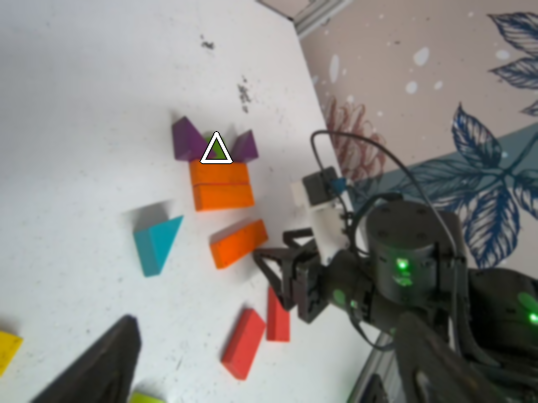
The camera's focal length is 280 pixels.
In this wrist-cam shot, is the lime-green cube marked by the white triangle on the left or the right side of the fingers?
left
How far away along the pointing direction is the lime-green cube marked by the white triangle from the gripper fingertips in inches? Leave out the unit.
11.1
